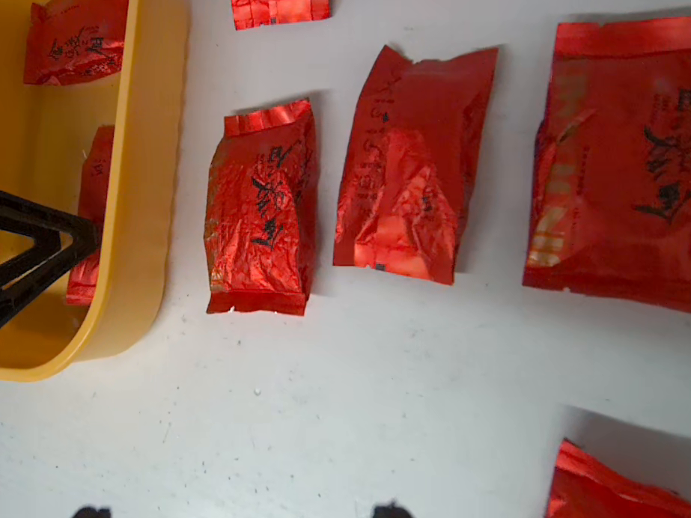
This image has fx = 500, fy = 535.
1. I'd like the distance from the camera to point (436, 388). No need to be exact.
About 23 centimeters.
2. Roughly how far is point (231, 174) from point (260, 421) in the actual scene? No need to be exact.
Close to 12 centimeters.
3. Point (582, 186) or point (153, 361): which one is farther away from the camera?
The more distant is point (153, 361).
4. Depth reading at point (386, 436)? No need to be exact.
Estimated at 24 centimeters.
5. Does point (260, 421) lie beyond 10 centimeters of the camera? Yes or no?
yes
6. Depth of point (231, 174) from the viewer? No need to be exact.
Roughly 25 centimeters.
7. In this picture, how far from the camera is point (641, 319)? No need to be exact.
Maybe 22 centimeters.
